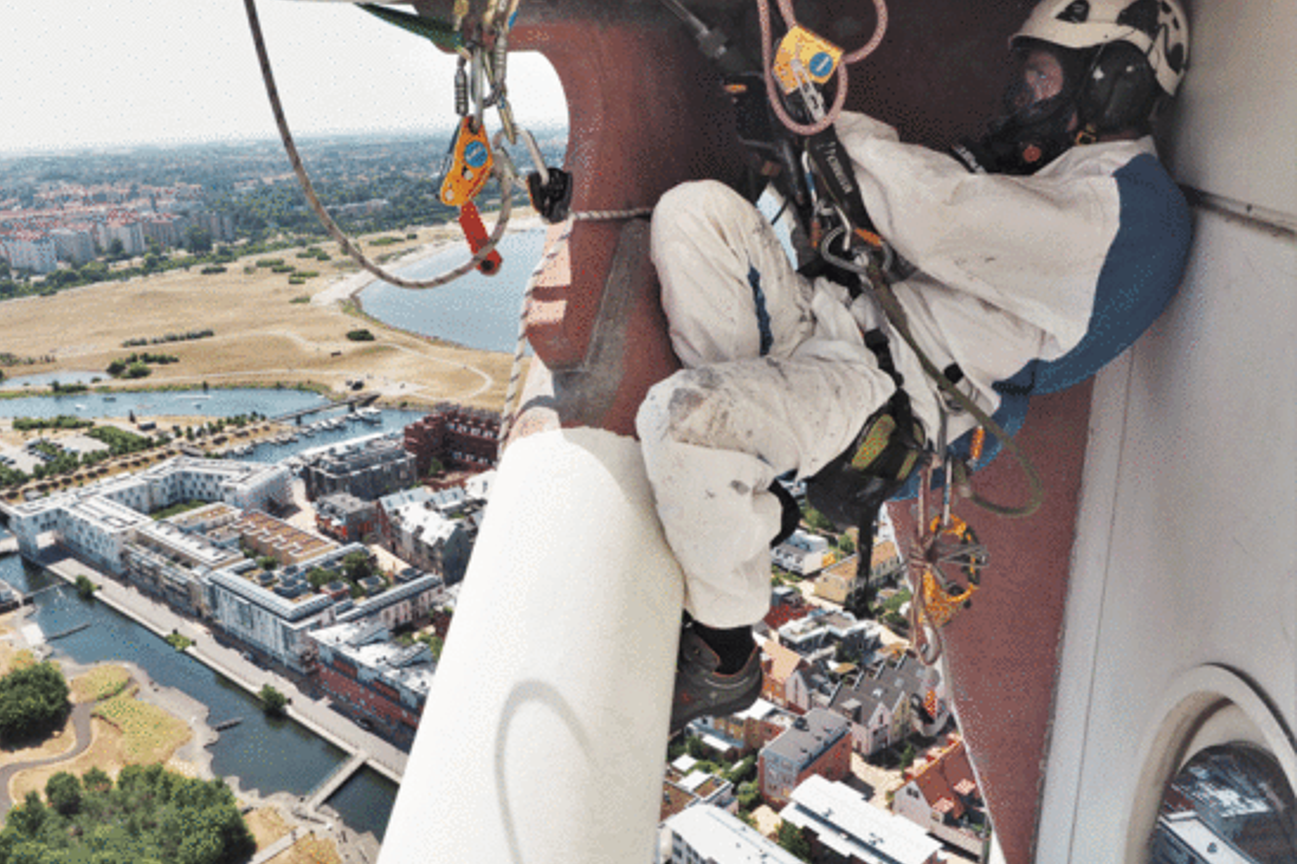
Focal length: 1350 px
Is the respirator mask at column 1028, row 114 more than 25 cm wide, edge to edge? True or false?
False.

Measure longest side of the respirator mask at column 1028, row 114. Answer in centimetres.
About 25 cm.

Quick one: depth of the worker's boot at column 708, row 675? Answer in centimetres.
About 219 cm.

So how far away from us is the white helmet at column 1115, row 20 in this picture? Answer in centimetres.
About 217 cm.

